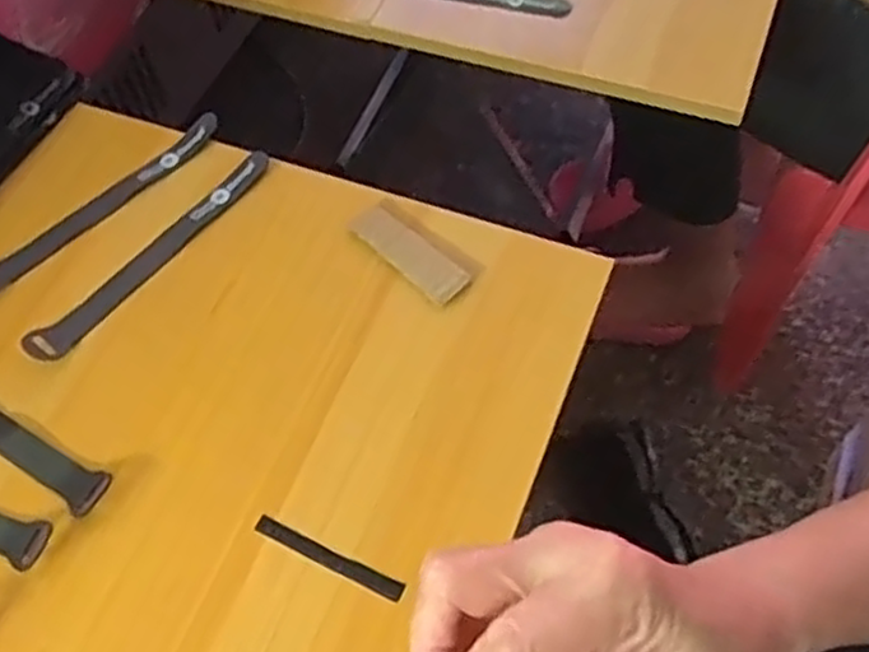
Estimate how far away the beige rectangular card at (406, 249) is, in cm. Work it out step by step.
Edges: (364, 211), (462, 292)
Physical size ≈ 7.9 cm
Size in the image = √((462 − 364)² + (292 − 211)²) = 127 px
Focal length ≈ 890 px
Distance = focal length × physical size ÷ size in the image = 890 × 7.9 ÷ 127 = 55.4 cm
